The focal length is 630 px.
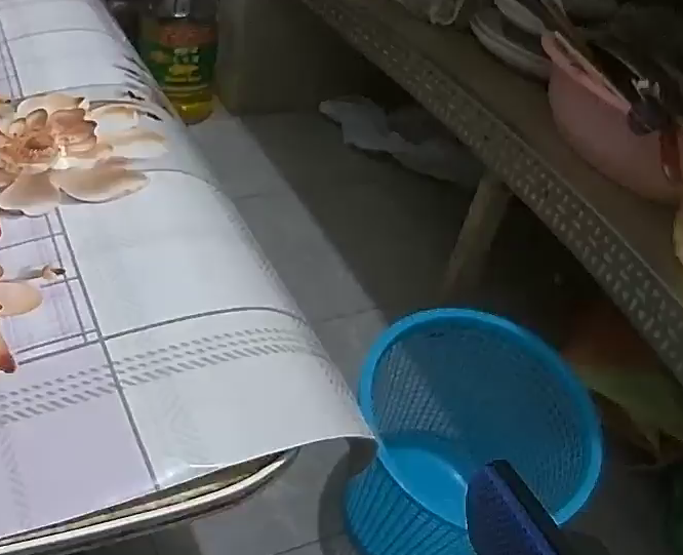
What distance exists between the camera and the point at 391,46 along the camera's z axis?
0.791m

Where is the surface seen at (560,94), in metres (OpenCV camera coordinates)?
(0.236, -0.189, 0.616)

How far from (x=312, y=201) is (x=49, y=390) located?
94.1 cm

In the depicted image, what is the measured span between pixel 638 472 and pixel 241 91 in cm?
95.4

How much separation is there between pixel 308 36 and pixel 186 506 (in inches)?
44.02

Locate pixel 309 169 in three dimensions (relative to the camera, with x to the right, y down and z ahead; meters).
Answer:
(-0.057, -0.202, 1.171)

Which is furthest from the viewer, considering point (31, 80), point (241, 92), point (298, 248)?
point (241, 92)

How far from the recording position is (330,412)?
0.214 m

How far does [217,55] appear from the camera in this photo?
1.158 metres

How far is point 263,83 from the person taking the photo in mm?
1184

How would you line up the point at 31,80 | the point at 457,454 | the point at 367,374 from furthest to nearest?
1. the point at 457,454
2. the point at 367,374
3. the point at 31,80

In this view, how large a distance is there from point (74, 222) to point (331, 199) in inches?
35.34

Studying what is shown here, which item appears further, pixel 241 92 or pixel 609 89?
pixel 241 92

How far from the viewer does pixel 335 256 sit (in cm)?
100.3

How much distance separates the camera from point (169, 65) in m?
1.079

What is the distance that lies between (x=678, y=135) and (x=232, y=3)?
0.859 m

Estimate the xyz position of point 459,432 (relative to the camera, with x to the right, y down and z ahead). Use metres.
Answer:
(0.140, 0.174, 0.699)

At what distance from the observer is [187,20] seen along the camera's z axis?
1.038 meters

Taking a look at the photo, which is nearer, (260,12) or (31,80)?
(31,80)

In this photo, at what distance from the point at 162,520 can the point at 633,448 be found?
0.821 m

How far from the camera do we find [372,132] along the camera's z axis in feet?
4.078

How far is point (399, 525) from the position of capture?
562 mm

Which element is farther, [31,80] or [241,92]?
[241,92]
